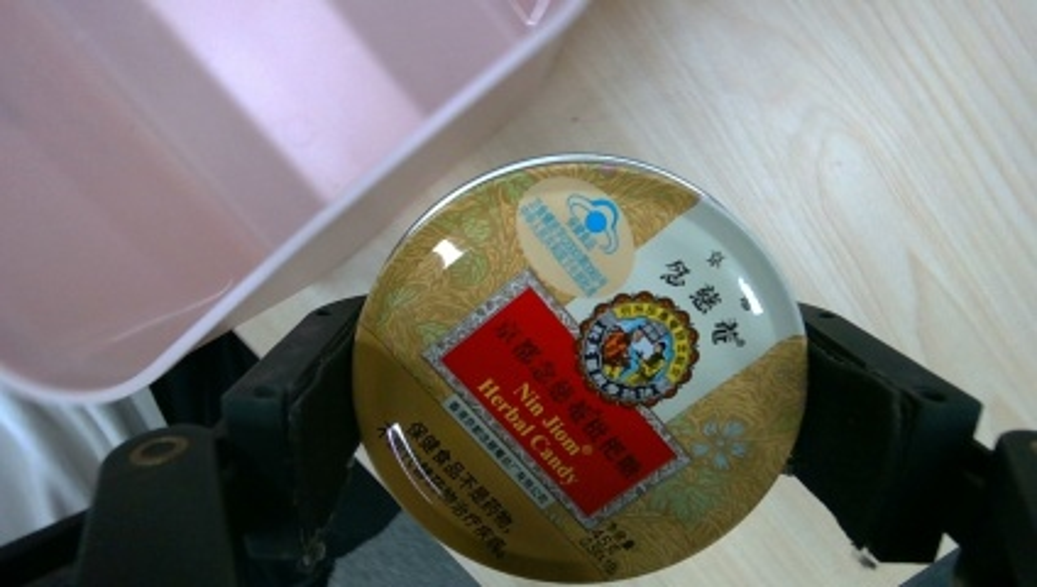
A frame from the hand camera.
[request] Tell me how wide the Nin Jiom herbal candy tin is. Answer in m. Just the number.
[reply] 0.059
